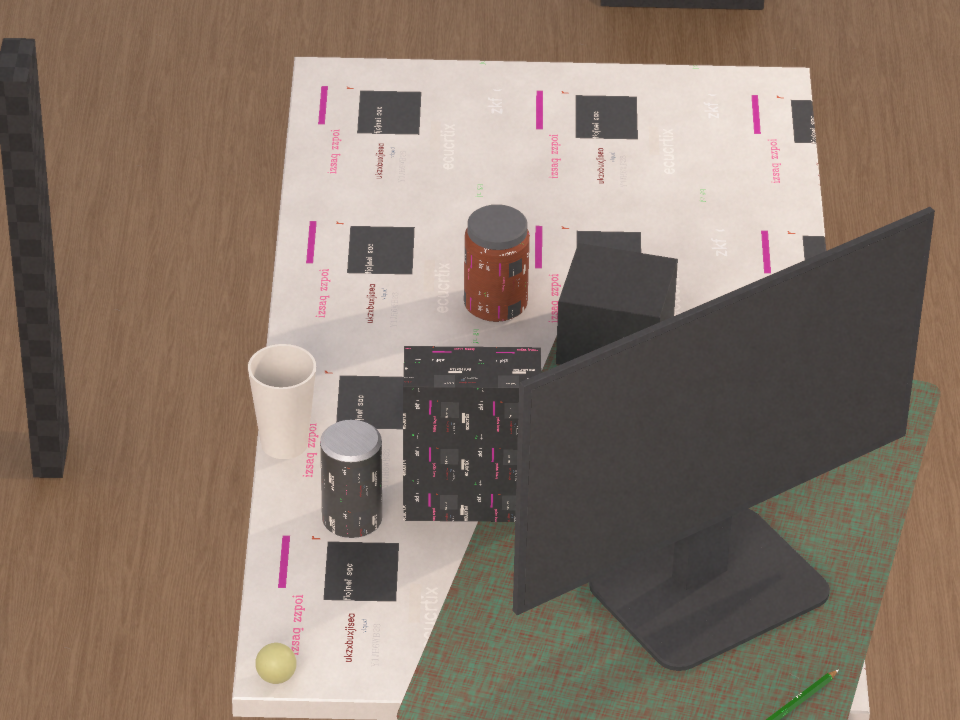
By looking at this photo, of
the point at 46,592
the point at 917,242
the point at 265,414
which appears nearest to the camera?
the point at 917,242

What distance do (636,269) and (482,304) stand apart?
189 mm

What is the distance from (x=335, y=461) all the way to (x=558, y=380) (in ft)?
1.368

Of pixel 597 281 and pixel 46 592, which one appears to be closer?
pixel 597 281

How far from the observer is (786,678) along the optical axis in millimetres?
3566

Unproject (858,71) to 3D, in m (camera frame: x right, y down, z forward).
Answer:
(0.653, -0.498, 5.891)

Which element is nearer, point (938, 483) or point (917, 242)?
point (917, 242)

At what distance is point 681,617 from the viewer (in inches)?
142.41

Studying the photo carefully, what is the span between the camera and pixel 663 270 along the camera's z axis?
3.916 meters

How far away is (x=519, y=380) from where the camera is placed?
11.862 feet

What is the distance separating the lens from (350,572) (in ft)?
12.059

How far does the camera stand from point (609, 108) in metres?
4.306

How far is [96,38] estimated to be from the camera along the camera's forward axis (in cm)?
593.2

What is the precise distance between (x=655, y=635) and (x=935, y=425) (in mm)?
1702

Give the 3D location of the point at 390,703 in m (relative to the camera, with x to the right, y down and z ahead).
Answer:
(-0.093, 0.356, 3.536)

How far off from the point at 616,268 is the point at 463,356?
0.340 m

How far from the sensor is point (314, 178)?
4.190 m
